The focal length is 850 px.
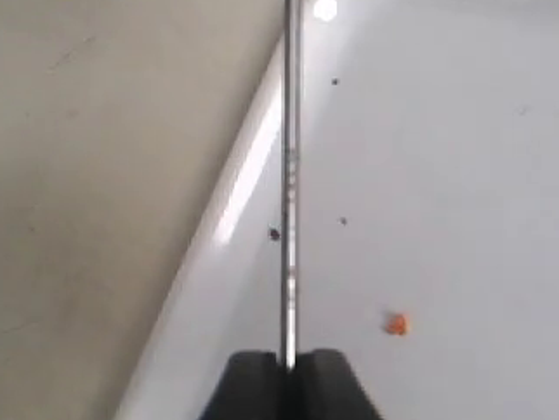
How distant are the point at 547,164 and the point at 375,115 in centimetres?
5.2

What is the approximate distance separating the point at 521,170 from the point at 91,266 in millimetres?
152

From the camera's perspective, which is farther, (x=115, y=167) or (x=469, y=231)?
(x=115, y=167)

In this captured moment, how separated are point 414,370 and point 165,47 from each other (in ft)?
0.499

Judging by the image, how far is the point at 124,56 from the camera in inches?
12.40

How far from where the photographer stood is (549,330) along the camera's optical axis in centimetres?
19.6

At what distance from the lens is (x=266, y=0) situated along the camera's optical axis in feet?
0.923

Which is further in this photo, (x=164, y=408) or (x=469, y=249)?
(x=164, y=408)

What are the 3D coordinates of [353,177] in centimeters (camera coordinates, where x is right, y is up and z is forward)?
(2.1, 0.9, 23.8)

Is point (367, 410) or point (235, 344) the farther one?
point (235, 344)

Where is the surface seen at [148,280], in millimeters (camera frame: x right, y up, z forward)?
(-42, -23, 276)

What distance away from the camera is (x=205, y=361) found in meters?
0.249

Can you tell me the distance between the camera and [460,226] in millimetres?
216

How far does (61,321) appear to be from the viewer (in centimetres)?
29.3

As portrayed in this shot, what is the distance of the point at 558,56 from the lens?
21.4 cm

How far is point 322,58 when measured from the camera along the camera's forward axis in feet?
0.835

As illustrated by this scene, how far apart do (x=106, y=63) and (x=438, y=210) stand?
0.510 ft

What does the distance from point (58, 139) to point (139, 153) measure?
0.150ft

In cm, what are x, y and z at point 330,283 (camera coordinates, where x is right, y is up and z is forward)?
(1.4, -2.0, 23.3)

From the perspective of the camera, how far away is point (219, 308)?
0.250 meters

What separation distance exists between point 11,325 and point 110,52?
0.106 meters

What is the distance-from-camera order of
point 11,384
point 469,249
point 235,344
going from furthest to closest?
point 11,384, point 235,344, point 469,249

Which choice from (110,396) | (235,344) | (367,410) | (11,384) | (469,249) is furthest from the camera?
(11,384)
